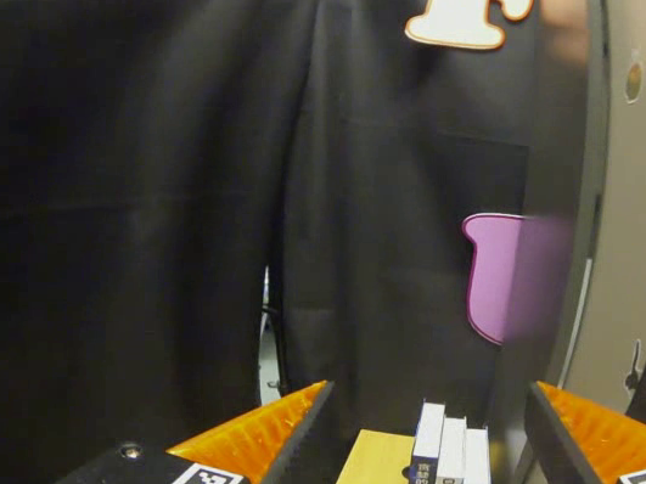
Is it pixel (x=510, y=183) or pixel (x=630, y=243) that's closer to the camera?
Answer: pixel (x=630, y=243)
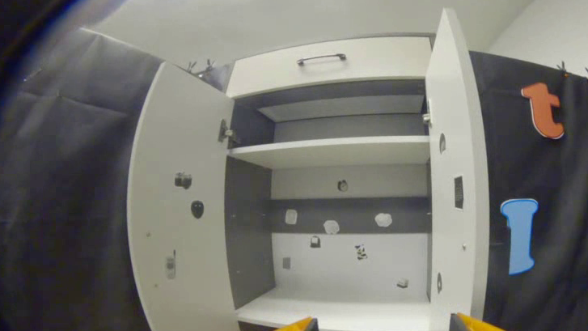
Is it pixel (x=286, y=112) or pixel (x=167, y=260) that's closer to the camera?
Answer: pixel (x=167, y=260)
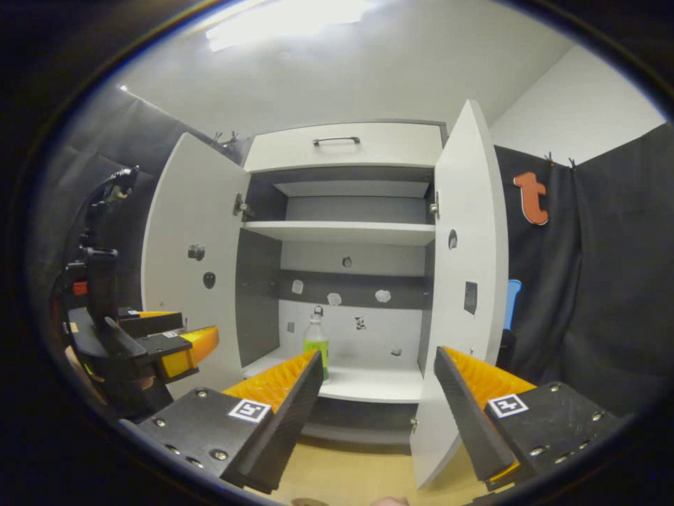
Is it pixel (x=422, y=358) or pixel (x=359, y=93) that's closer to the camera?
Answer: pixel (x=422, y=358)
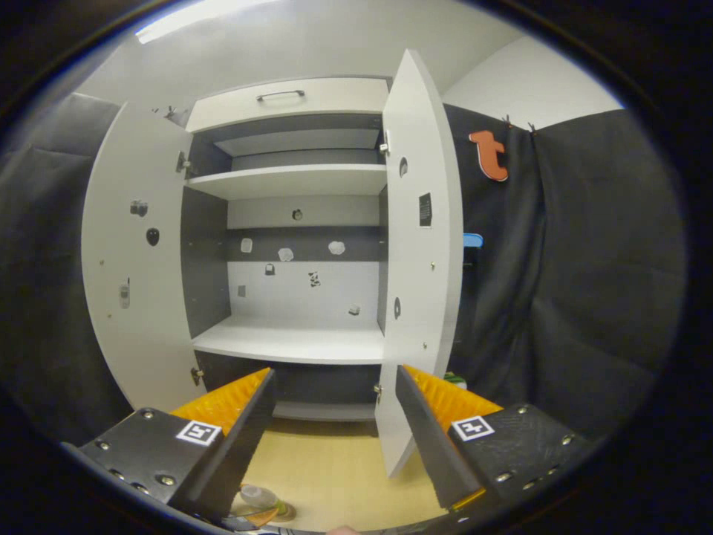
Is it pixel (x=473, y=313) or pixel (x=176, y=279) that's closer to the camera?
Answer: pixel (x=176, y=279)
